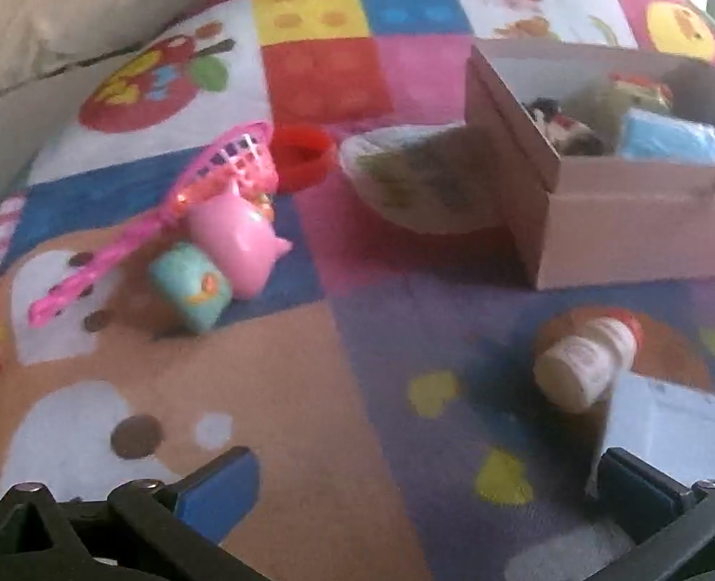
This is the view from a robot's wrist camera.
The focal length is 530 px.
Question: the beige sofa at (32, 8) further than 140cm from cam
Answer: No

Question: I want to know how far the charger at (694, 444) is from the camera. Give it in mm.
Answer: 147mm

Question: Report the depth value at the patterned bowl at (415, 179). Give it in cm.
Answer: 32.2cm

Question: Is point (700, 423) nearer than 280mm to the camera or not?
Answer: Yes

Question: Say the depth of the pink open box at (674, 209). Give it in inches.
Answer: 8.1in

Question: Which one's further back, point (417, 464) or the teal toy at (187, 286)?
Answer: The teal toy at (187, 286)

